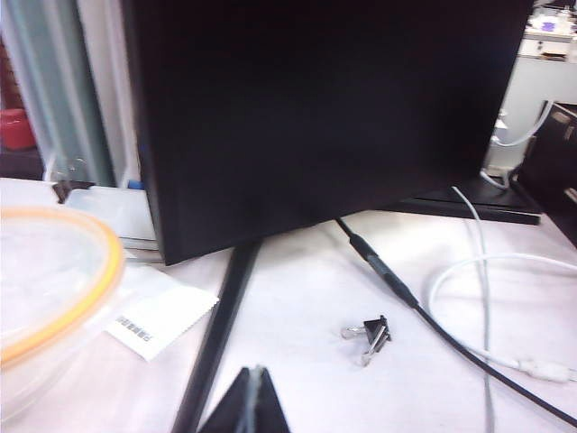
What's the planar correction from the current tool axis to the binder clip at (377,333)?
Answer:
right 67 mm and down 139 mm
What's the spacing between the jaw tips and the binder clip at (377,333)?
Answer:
about 219 mm
